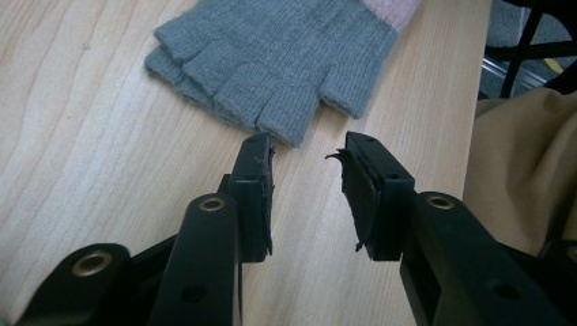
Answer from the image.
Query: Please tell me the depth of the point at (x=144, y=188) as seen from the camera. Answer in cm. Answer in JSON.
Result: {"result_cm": 14.3}
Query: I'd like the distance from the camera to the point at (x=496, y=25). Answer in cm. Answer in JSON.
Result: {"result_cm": 105.1}
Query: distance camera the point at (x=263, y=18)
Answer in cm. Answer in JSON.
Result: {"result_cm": 18.0}
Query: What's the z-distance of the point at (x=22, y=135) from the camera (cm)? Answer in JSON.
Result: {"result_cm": 13.8}
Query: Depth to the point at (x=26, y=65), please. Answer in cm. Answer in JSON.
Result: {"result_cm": 14.6}
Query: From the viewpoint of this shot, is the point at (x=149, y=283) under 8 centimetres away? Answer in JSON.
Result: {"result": true}
